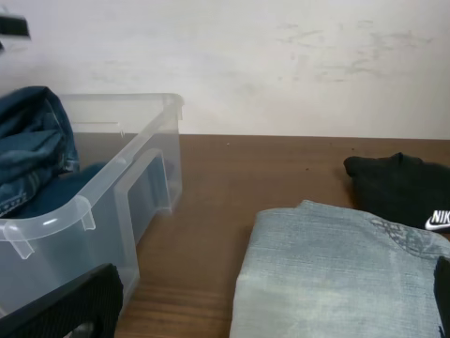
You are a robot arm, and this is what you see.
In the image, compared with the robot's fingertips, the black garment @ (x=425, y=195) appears higher.
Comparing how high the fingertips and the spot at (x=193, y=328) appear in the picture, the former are higher.
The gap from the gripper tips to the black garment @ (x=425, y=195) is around 35 centimeters.
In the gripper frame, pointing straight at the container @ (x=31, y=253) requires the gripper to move down.
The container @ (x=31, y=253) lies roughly 19 centimeters from the fingertips.
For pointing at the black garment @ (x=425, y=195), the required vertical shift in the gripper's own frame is down.
